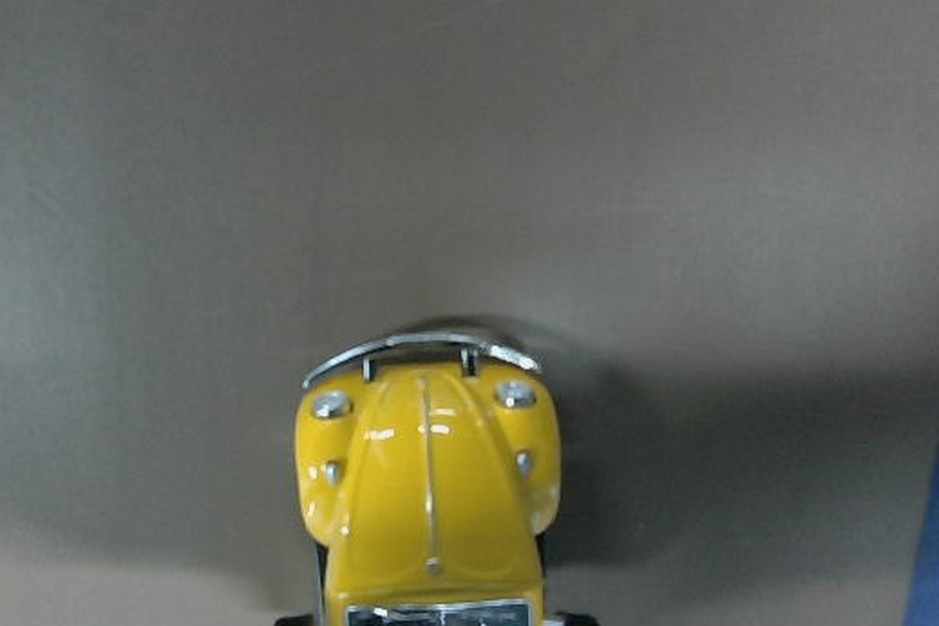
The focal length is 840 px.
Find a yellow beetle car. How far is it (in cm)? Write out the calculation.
Pixel: (431, 531)
Edges: (321, 567), (543, 567)
Apparent span = 543 - 321 = 222 px
Actual span ≈ 3.6 cm
Distance = focal length × actual span / apparent span = 840 × 3.6 / 222 = 13.6 cm
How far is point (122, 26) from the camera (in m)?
0.153
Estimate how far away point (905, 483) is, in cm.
17.0
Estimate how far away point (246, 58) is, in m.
0.153
